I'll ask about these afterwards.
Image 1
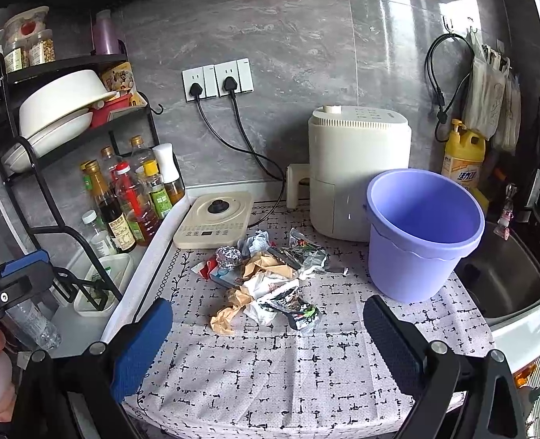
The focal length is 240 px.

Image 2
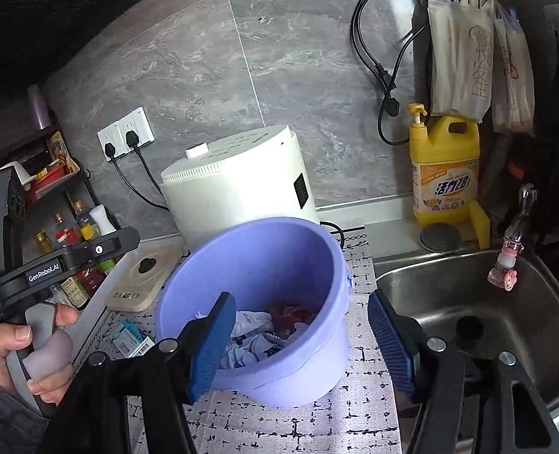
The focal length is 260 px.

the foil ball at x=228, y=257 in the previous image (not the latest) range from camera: 42.4 cm
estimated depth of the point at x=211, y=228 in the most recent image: 34.2 cm
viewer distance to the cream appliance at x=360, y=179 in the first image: 41.0 cm
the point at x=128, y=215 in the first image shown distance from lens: 52.4 cm
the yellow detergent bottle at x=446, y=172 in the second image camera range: 39.5 cm
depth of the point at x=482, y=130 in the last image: 37.7 cm
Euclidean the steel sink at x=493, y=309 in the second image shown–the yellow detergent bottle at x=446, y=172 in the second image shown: 29.7 cm
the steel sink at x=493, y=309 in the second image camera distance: 37.6 cm
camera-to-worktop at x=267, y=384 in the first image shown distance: 27.6 cm
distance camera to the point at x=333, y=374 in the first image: 27.8 cm
